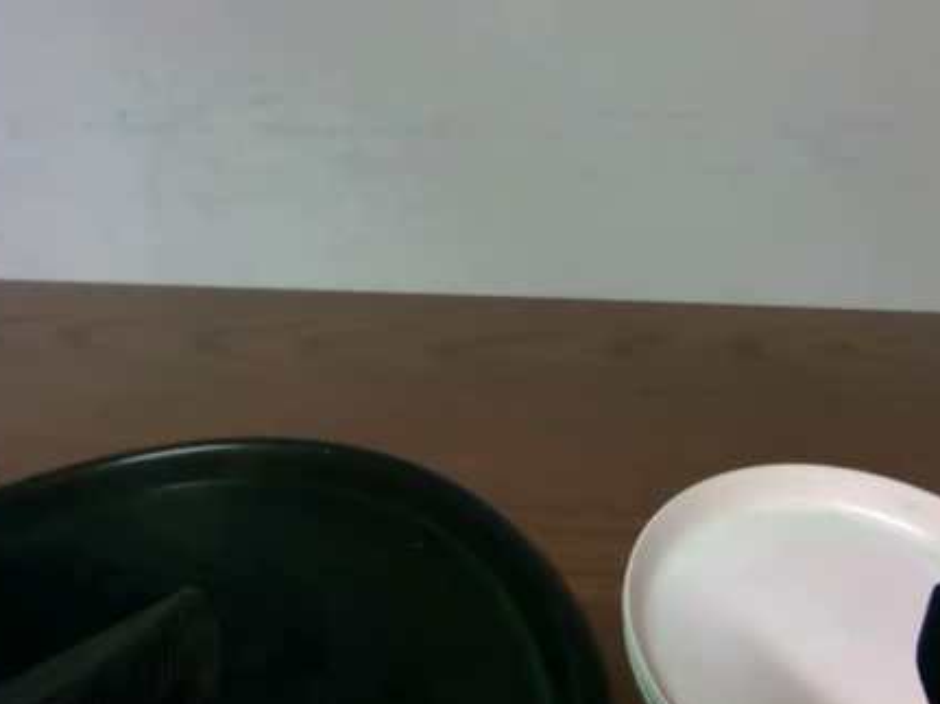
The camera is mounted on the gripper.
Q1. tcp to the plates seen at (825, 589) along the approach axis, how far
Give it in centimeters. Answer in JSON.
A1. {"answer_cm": 18.3}

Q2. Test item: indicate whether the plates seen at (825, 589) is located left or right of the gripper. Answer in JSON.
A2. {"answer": "right"}

